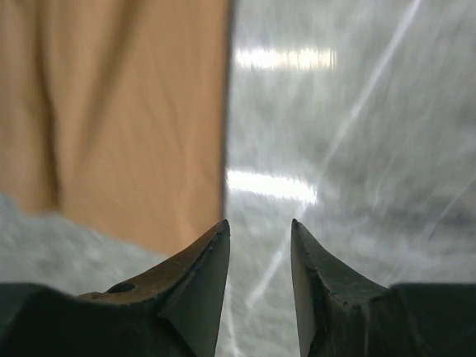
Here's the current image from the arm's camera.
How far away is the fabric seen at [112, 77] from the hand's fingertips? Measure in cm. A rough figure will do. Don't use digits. Eighteen centimetres
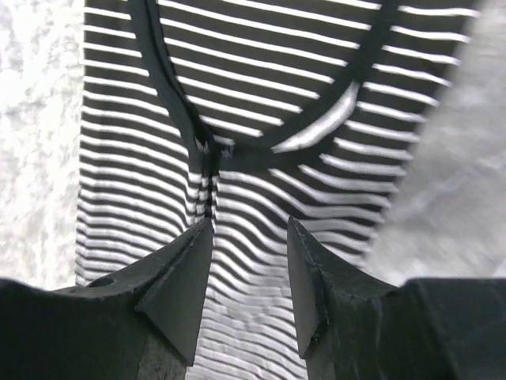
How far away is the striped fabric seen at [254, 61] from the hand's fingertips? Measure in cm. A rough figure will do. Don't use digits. Nine centimetres
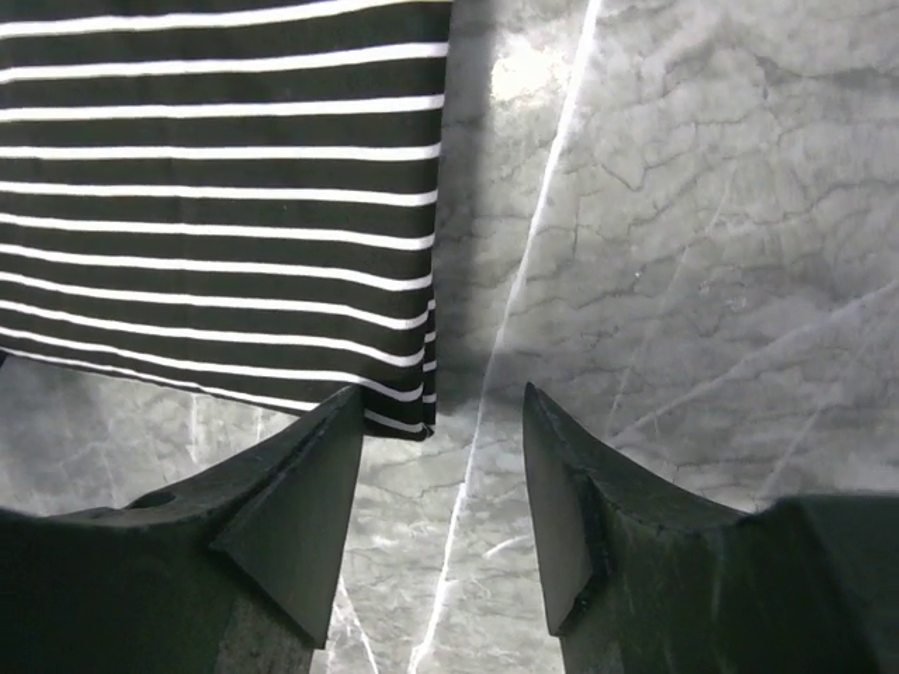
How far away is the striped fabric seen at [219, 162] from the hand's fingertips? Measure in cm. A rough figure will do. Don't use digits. Eight centimetres
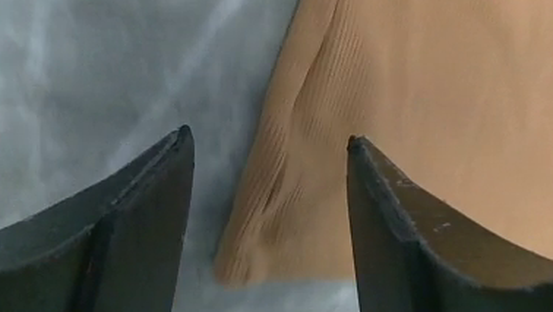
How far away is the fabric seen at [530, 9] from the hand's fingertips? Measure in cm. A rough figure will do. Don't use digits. Eleven centimetres
